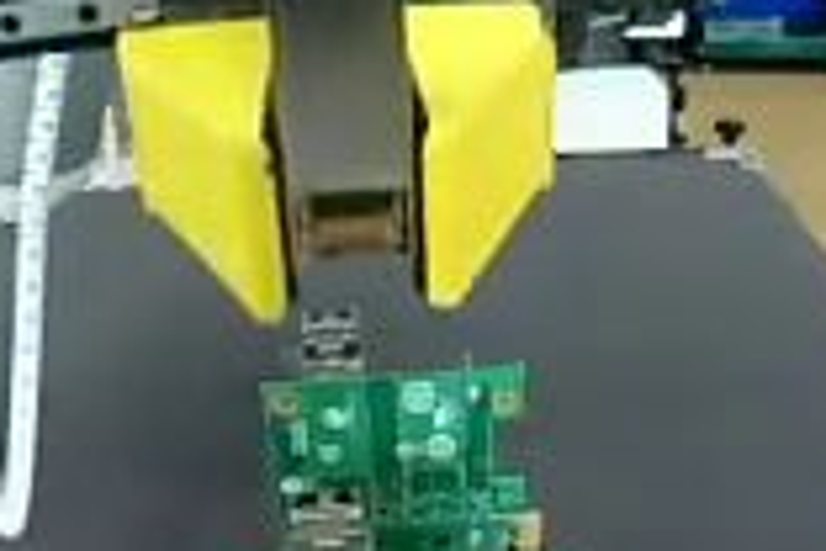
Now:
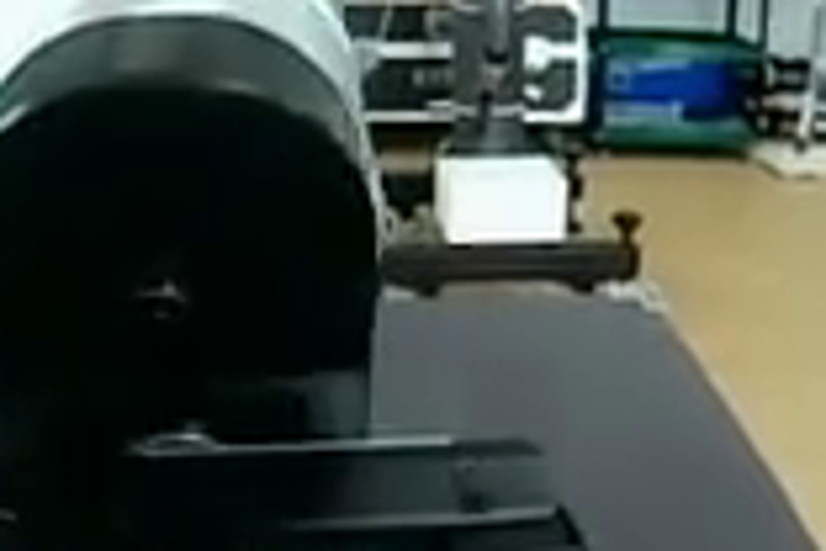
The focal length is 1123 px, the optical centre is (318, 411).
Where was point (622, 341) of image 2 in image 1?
[722, 197]
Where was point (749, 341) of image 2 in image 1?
out of view
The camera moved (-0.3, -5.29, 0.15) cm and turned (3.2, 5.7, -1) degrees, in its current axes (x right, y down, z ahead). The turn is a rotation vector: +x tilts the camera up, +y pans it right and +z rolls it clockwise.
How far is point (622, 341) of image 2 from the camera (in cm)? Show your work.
Same point in image 1: (722, 197)
Lens distortion: too large to triangulate
Estimated depth ≈ 75.4 cm
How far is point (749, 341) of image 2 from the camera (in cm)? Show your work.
Same point in image 1: out of view, so can't triangulate
Estimated depth ≈ 245.3 cm
